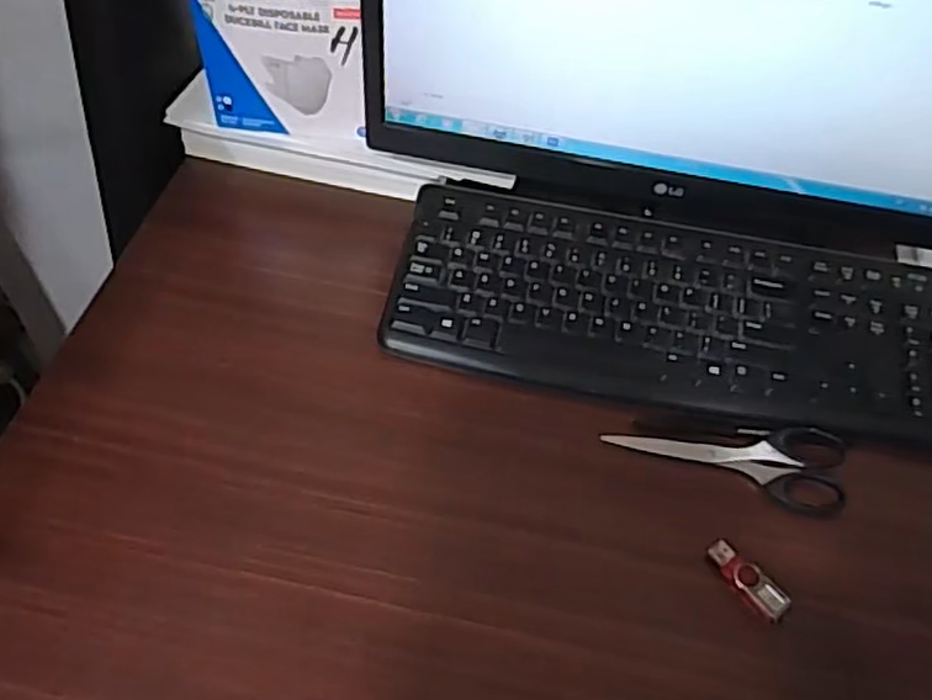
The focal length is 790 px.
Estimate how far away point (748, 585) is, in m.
0.47
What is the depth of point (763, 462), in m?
0.52
